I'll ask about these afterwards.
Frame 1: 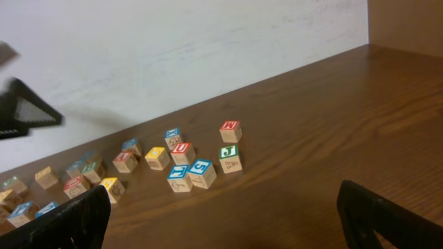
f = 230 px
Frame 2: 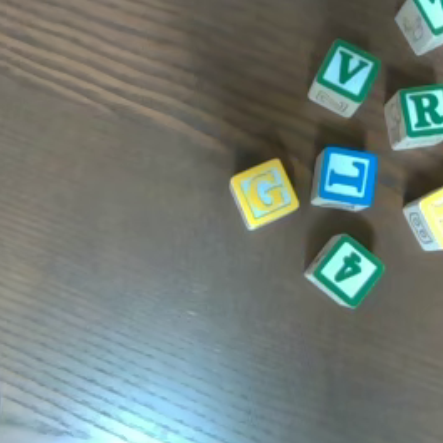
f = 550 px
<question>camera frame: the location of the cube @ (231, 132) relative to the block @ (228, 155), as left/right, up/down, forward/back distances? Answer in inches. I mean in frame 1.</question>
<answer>0.3 in right, then 1.3 in up, then 2.5 in forward.</answer>
